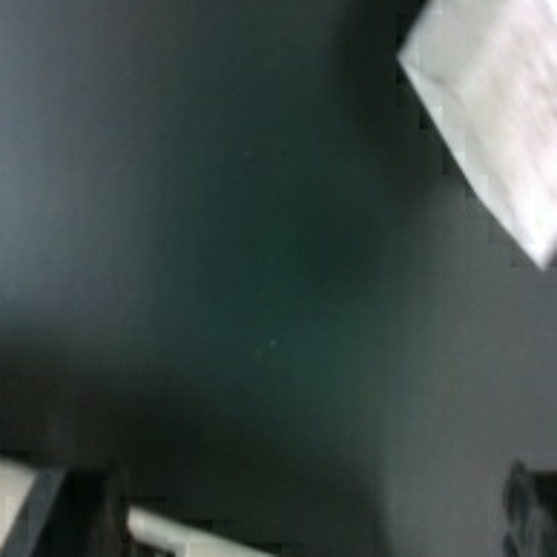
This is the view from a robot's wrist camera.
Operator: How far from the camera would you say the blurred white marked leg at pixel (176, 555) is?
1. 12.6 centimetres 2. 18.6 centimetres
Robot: 1.
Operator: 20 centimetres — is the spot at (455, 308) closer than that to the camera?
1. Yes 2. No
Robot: 1.
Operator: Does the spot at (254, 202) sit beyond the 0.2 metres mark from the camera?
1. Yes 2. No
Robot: 2.
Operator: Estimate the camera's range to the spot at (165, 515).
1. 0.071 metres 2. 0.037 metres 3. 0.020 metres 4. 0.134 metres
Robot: 4.
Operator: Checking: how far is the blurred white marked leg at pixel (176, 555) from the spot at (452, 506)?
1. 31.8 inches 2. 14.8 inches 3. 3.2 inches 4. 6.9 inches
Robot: 3.
